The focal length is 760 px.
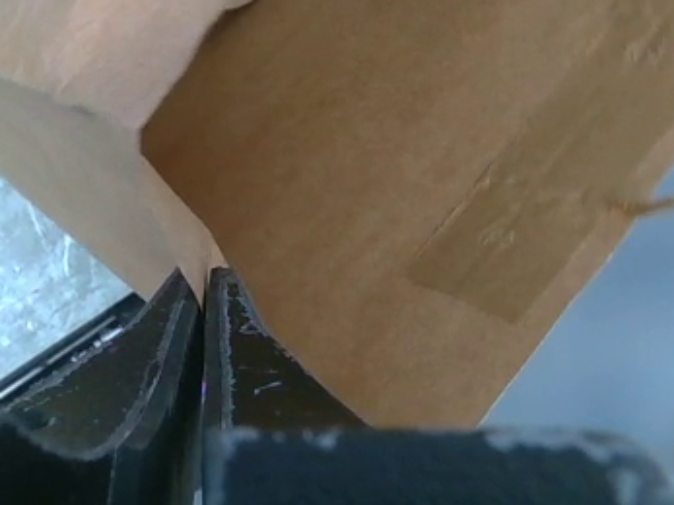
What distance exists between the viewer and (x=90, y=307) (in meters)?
0.43

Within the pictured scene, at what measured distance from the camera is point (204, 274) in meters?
0.13

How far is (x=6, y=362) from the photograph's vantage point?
411 millimetres

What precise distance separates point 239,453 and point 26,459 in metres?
0.01

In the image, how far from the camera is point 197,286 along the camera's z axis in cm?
12.9

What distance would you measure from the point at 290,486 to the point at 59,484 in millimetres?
18

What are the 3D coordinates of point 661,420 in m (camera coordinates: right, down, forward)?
(0.272, 0.140, 0.695)

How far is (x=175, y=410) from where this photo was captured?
0.08 m

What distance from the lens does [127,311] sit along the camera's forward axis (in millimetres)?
444

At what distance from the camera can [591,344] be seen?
0.64 metres

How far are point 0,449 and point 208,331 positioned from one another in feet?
0.24

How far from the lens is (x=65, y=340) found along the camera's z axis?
0.43 m

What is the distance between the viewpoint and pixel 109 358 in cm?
9.4

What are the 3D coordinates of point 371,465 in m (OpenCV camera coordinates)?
(0.001, 0.009, 0.034)

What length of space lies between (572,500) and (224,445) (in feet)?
0.05

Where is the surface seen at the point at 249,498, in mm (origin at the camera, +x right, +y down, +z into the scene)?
(-4, 10, 32)
